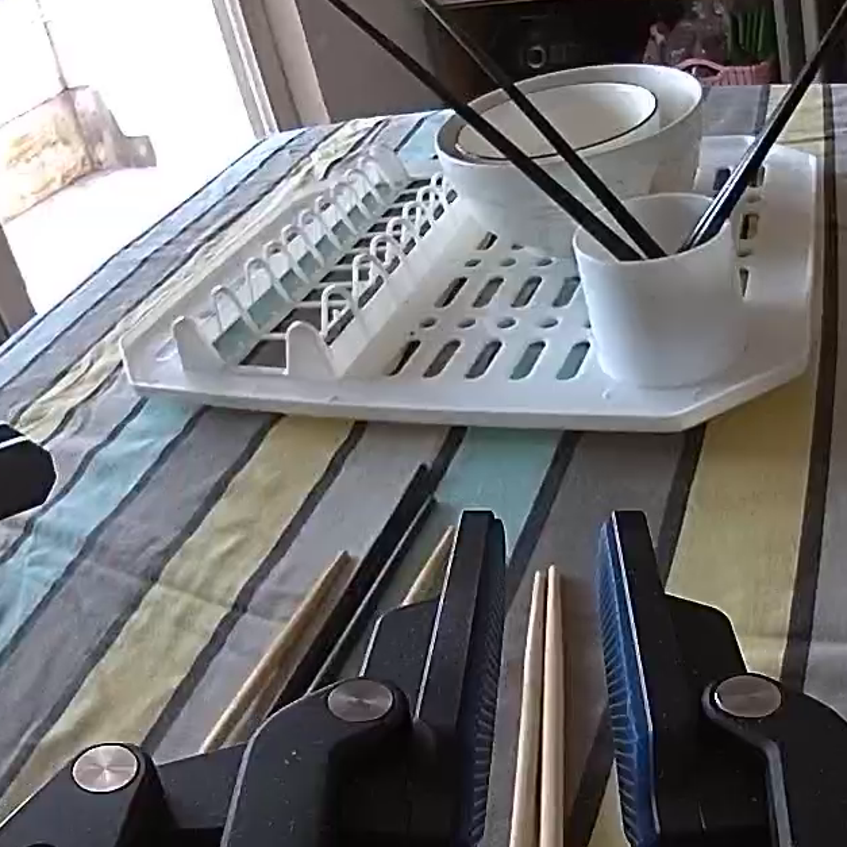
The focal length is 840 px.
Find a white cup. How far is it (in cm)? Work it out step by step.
Pixel: (666, 322)
Opposite edges: (587, 300), (738, 282)
Apparent size = √((738 - 587)² + (300 - 282)²) = 152 px
Physical size ≈ 6.2 cm
Depth = focal length · physical size / apparent size = 840 · 6.2 / 152 = 34.3 cm
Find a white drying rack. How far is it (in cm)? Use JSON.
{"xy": [381, 304], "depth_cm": 44.6}
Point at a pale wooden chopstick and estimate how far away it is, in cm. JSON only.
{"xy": [314, 615], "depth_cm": 28.9}
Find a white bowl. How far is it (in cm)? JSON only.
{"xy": [658, 157], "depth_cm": 41.3}
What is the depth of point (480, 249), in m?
0.503
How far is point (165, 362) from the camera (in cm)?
45.0
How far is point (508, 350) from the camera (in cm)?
40.2
